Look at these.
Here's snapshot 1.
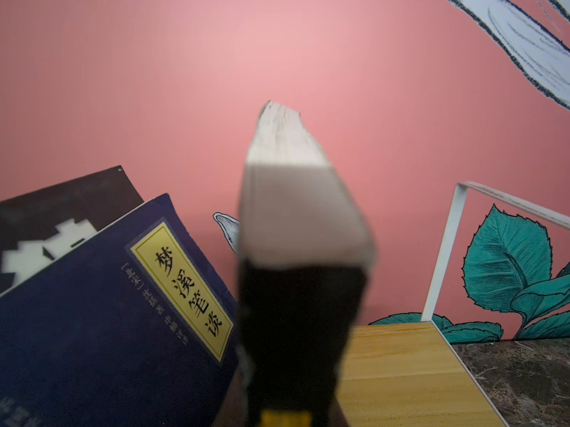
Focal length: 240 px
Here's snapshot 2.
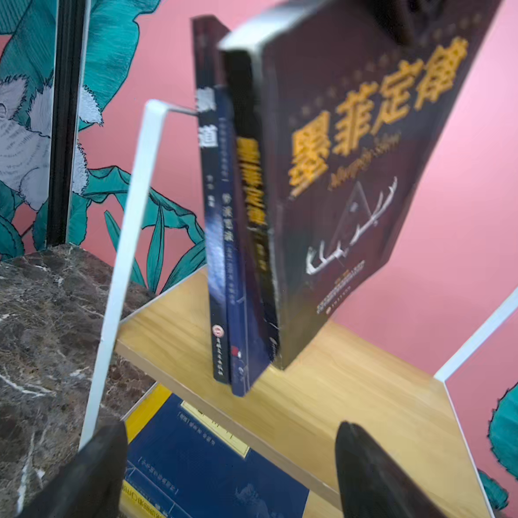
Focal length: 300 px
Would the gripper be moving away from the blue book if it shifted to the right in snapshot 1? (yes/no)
Yes
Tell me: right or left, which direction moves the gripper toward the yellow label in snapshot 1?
Left
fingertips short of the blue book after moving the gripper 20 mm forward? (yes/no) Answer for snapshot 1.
No
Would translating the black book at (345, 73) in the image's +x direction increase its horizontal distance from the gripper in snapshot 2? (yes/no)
Yes
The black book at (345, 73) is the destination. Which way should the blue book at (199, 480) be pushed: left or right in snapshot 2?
Right
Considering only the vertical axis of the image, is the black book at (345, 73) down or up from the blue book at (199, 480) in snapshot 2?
Up
